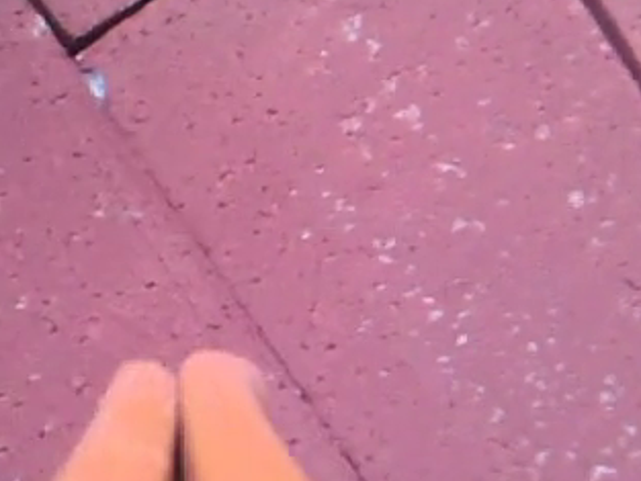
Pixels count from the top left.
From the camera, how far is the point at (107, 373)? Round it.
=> about 0.22 meters
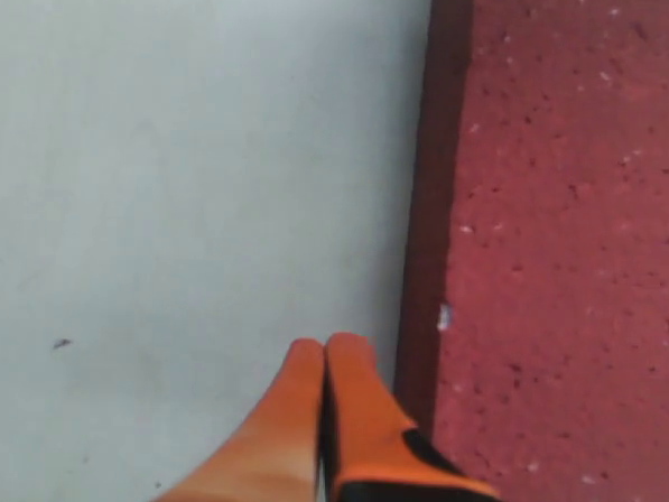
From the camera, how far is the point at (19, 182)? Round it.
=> about 0.16 meters
